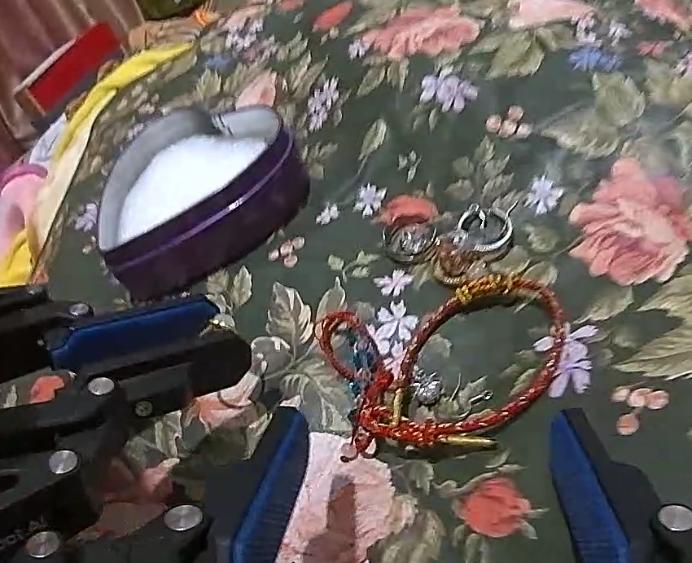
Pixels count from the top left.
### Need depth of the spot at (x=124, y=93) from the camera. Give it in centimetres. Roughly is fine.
~39 centimetres.

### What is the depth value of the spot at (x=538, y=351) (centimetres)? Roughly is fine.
~15 centimetres.

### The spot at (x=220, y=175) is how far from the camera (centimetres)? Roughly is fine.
~22 centimetres.

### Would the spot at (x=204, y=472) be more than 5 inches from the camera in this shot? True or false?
True.

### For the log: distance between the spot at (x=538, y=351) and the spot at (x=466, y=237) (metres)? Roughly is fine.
~0.06 metres.

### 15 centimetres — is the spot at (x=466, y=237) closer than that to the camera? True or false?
False.

